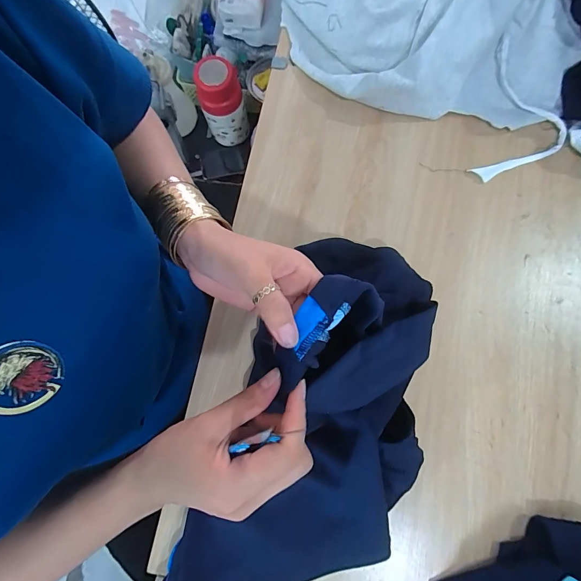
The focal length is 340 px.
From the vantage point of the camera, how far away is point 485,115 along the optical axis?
48.5cm

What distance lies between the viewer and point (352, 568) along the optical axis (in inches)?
14.76

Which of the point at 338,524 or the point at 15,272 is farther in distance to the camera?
the point at 338,524

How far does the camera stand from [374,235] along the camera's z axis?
0.457m

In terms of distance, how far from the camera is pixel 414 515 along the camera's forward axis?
1.274ft

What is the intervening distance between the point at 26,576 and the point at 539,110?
0.733m

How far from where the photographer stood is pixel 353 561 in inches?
14.64

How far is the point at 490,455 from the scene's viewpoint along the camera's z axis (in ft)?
1.306

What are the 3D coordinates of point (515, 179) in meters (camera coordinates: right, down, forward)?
(0.309, -0.153, 0.461)

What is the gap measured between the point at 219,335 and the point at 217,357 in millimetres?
28

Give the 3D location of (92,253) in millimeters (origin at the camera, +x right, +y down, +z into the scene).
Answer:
(-111, -21, 194)

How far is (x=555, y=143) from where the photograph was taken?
468 millimetres

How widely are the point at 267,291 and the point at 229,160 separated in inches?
31.90

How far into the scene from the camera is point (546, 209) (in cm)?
45.5

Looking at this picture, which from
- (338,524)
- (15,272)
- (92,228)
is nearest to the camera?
(15,272)

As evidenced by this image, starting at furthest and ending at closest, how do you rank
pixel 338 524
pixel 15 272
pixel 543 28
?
pixel 543 28, pixel 338 524, pixel 15 272

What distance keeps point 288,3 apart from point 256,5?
311mm

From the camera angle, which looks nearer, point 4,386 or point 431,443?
point 4,386

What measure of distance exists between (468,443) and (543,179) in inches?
14.50

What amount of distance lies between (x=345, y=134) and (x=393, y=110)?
74mm

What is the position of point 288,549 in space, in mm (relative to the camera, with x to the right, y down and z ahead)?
(-1, 279, 368)

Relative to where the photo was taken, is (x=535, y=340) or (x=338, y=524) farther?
(x=535, y=340)

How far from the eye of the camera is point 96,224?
0.194m
